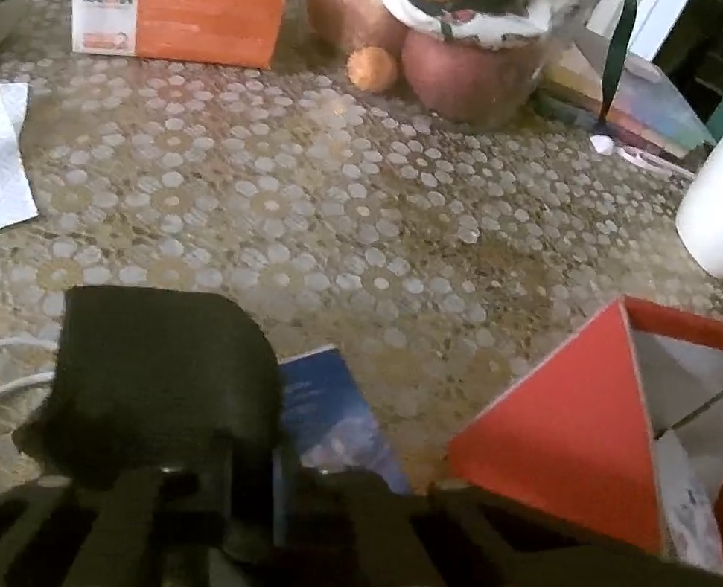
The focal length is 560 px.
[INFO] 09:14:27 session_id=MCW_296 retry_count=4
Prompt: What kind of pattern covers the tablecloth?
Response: A floral pattern

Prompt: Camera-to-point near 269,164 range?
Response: approximately 28.3 centimeters

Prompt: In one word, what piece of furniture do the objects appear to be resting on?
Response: Table

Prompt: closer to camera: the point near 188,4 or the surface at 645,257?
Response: the point near 188,4

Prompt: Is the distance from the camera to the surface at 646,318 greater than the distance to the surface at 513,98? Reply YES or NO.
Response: NO

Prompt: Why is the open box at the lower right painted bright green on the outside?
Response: It isn't green; it's red.

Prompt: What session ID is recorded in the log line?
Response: The session ID recorded is MCW_296.

